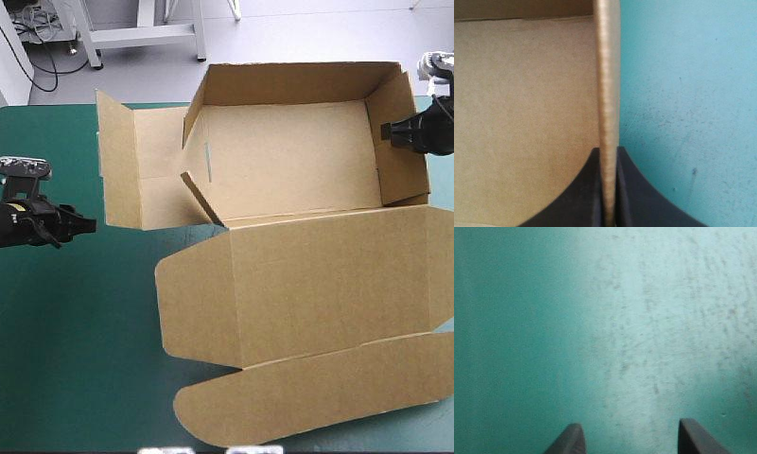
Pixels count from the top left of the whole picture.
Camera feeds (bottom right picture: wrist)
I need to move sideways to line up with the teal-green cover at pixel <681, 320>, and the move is 4.9 centimeters to the right.
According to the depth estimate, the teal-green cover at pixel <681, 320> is 28.7 centimeters from the camera.
